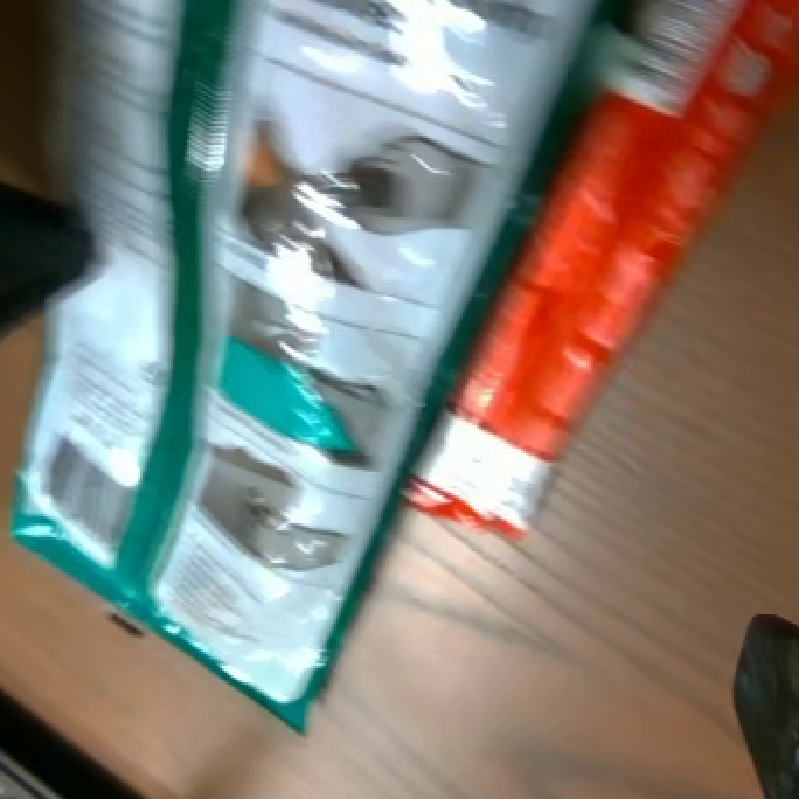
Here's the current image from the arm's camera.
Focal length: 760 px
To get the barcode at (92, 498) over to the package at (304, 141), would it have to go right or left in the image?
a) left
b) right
b) right
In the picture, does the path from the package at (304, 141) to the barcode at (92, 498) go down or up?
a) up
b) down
b) down
